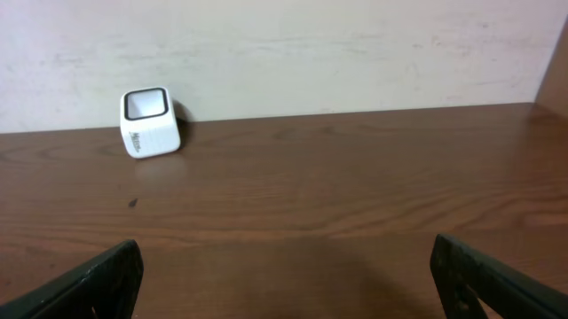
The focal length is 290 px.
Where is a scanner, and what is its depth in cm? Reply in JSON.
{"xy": [149, 121], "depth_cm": 45.9}
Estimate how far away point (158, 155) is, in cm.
49.8
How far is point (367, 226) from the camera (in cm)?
33.2
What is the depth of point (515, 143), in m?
0.471
